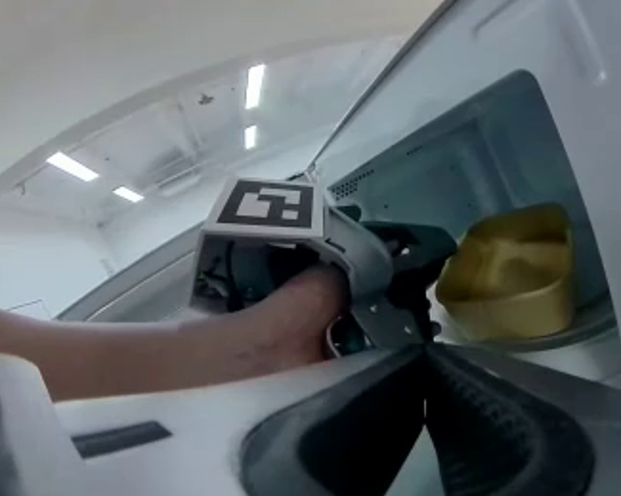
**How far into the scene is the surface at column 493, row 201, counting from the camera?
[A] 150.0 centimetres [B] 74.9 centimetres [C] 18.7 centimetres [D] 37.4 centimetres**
[D]

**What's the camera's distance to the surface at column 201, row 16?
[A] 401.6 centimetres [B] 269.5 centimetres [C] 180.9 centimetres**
[C]

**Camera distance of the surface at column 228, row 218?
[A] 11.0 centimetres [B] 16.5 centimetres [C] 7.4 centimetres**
[B]

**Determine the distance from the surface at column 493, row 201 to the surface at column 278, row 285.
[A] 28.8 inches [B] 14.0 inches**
[B]

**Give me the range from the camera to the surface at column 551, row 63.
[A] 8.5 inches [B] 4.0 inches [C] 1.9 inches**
[C]

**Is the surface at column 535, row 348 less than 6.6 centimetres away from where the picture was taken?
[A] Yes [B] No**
[B]

